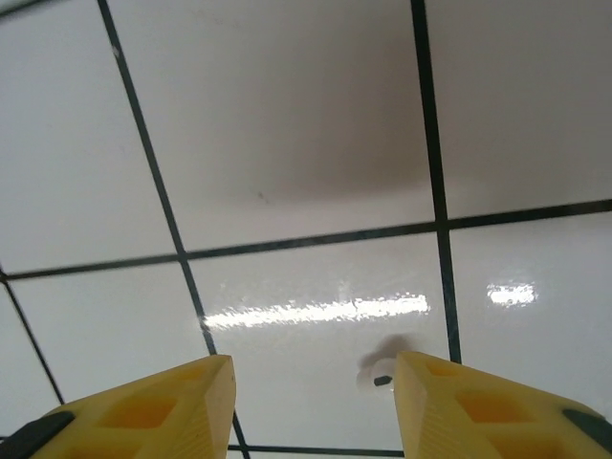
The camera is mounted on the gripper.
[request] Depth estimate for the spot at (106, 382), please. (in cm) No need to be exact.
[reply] 19 centimeters.
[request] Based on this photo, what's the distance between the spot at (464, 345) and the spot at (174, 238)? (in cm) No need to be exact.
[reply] 12 centimeters.
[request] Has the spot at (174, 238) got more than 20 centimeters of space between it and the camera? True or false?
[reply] False.
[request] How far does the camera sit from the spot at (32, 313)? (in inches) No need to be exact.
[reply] 7 inches.
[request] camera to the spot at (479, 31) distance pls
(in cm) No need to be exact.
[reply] 10 centimeters.
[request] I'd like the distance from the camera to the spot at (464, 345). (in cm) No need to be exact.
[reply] 14 centimeters.
